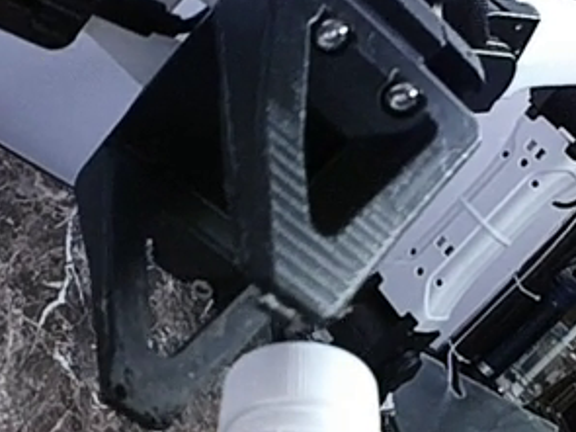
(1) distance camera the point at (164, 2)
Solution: 17 cm
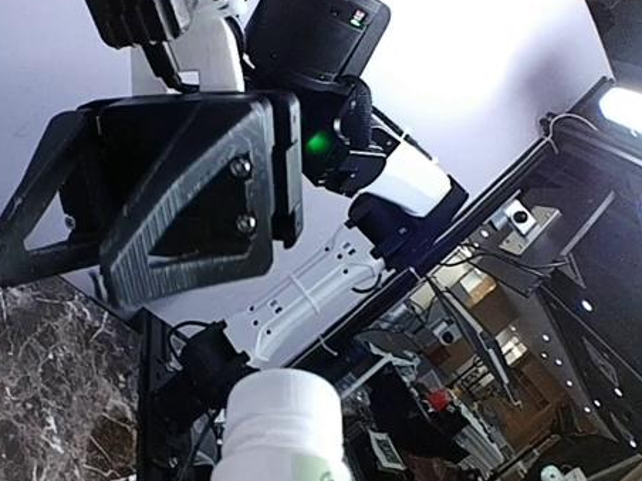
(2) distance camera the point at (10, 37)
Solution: 52 cm
